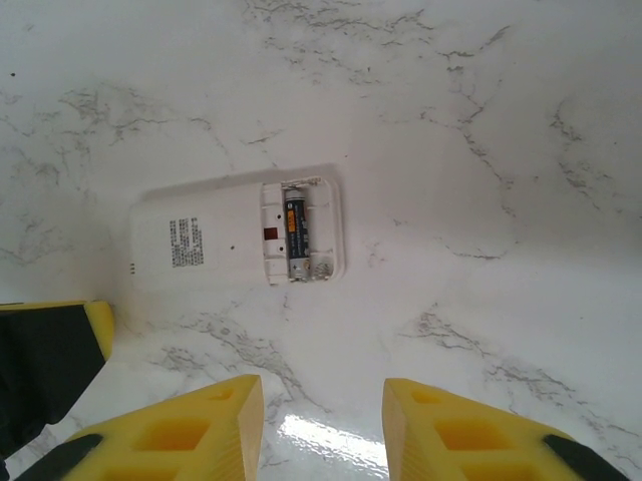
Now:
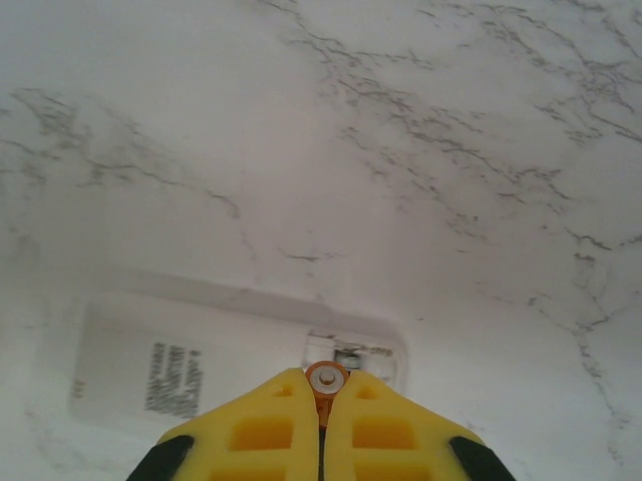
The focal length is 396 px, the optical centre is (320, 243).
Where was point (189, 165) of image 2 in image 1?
[172, 105]
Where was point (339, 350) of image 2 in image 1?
[286, 188]
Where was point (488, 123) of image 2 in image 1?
out of view
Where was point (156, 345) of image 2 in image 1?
[171, 222]
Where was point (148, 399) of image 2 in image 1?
[173, 260]
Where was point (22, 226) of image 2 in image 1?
[83, 184]
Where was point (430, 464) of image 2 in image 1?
on the gripper
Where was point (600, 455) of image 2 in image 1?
[497, 214]
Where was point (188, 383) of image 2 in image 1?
[194, 241]
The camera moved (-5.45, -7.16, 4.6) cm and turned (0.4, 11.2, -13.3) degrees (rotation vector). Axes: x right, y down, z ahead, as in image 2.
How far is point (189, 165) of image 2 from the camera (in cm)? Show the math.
In image 1: (172, 105)
Lens distortion: small
With the camera's turn undone = (172, 105) rotated by (-0.4, -11.2, 13.3) degrees = (117, 53)
Parallax in y = 53 - 165 = -112 px
Pixels from centre = 53 - 243 = -190 px
Depth = (focal length * move down - pixels from centre * move ahead) / parallax = (396 * (-7.16) - (-190) * 4.6) / (-112) = (-2835.36 - (-874)) / (-112) = -1961.36 / (-112) = 17.5 cm
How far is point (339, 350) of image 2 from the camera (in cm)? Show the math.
In image 1: (286, 188)
Lens distortion: small
With the camera's turn undone = (286, 188) rotated by (-0.4, -11.2, 13.3) degrees = (220, 173)
Parallax in y = 173 - 350 = -177 px
Pixels from centre = 173 - 243 = -70 px
Depth = (focal length * move down - pixels from centre * move ahead) / parallax = (396 * (-7.16) - (-70) * 4.6) / (-177) = (-2835.36 - (-322)) / (-177) = -2513.36 / (-177) = 14.2 cm
